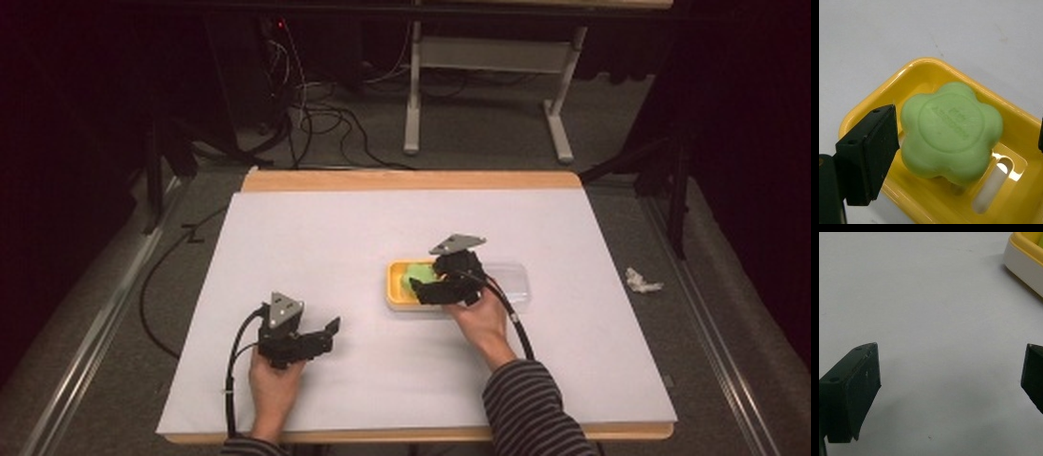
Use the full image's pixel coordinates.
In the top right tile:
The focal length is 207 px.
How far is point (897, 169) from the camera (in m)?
0.133
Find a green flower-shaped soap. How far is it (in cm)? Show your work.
Position in the image: (951, 132)
Edge pixels: (902, 120), (996, 143)
Apparent size = sqrt((996 - 902)**2 + (143 - 120)**2) = 97 px
Actual size ~ 5.7 cm
Depth = focal length * actual size / apparent size = 207 * 5.7 / 97 = 12.2 cm
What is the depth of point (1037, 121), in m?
0.133
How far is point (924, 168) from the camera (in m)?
0.110
